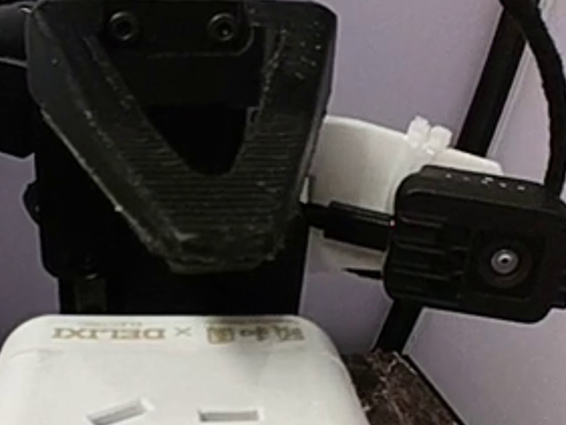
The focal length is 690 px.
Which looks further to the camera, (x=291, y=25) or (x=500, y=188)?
(x=500, y=188)

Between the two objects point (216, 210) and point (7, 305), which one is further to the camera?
point (7, 305)

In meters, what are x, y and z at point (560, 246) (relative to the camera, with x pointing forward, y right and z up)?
(0.178, 0.076, -0.009)

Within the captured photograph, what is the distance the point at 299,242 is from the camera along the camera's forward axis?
180mm

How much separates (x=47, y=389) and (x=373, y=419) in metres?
0.719

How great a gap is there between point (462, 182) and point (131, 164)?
106mm

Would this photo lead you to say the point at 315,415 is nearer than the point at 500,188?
Yes

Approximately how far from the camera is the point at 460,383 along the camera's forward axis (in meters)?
0.850

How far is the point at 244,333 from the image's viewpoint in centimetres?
10.4

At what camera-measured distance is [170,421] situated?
0.084 m

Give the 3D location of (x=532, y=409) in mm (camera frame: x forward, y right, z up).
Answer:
(741, 292, -222)

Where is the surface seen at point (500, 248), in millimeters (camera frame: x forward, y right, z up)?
(179, 58, -9)

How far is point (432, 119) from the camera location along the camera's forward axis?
2.749 feet

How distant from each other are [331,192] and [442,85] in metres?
0.675

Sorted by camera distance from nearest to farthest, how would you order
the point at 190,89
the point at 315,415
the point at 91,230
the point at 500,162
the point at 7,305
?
the point at 315,415
the point at 190,89
the point at 91,230
the point at 7,305
the point at 500,162

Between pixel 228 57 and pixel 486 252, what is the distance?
0.088 meters

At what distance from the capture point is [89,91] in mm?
116

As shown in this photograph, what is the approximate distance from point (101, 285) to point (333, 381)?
98 millimetres

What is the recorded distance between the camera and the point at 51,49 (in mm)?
125

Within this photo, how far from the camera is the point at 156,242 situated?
0.092 meters

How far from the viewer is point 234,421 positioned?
85 mm

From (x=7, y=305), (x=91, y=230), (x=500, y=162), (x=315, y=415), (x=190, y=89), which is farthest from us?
(x=500, y=162)

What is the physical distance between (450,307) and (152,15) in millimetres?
110
